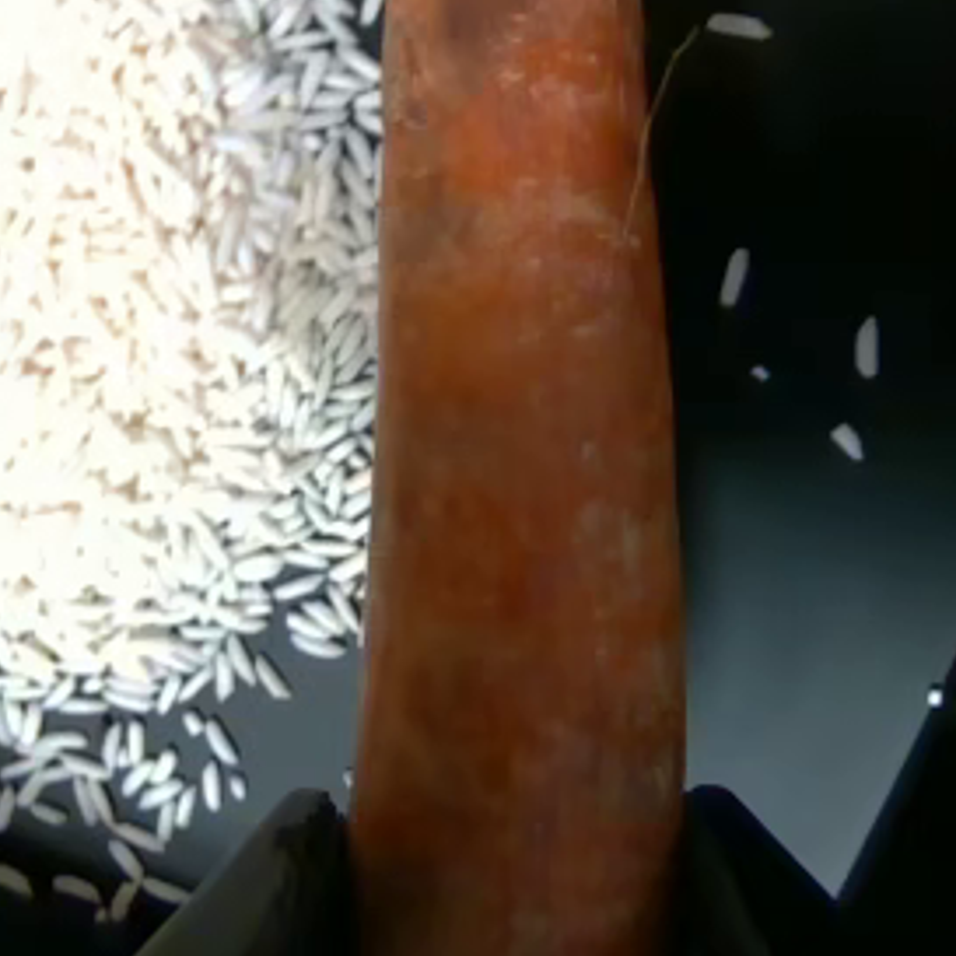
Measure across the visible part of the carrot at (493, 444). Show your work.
Actual size ≈ 2.3 cm
Endpoints: (379, 444), (670, 444)
Size in the image = 670 - 379 = 291 px
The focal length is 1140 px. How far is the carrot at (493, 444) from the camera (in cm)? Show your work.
Distance from the camera = focal length * actual size / size in the image = 1140 * 2.3 / 291 = 9.0 cm
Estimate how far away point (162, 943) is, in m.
0.067
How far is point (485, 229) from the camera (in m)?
0.091
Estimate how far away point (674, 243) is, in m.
0.126
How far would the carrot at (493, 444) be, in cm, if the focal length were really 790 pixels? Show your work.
Distance from the camera = focal length * actual size / size in the image = 790 * 2.3 / 291 = 6.2 cm
